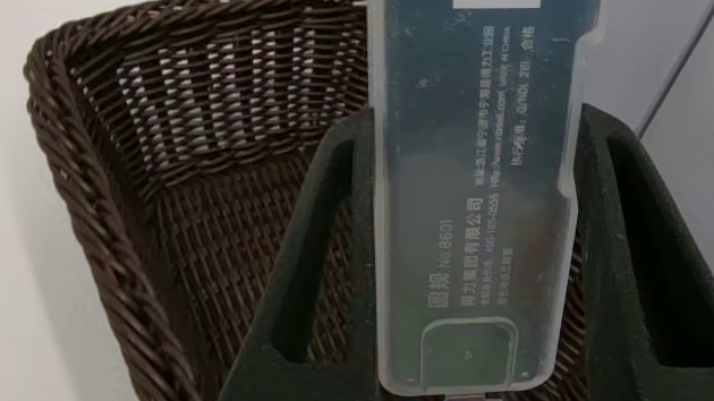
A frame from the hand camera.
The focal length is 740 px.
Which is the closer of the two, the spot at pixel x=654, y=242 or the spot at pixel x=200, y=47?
The spot at pixel x=654, y=242.
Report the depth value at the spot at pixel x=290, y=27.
0.390 m.
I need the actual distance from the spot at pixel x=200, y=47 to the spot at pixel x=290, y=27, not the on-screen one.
0.050 m.
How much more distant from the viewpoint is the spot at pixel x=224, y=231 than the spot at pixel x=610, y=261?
0.300 m.
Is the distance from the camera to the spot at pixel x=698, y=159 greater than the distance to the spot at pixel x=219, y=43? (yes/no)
No.
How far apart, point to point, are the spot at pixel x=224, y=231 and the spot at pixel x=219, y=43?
0.096 m.
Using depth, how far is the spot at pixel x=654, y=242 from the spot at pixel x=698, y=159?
0.200 m.
